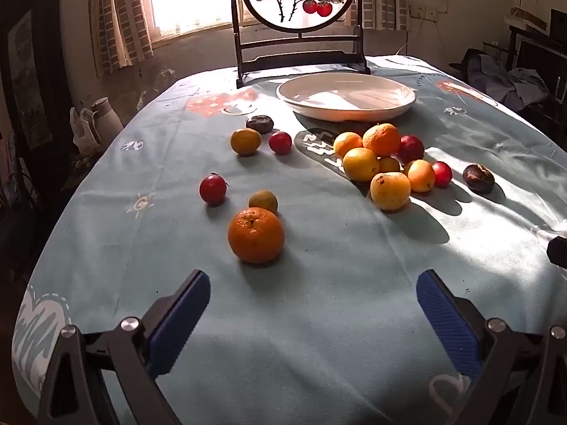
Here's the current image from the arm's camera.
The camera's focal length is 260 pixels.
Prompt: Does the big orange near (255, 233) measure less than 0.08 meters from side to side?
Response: yes

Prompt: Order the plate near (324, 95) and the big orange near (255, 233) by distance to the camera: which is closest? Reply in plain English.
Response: Going with the big orange.

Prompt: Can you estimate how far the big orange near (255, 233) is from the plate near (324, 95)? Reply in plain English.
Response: I'd say 0.389 meters.

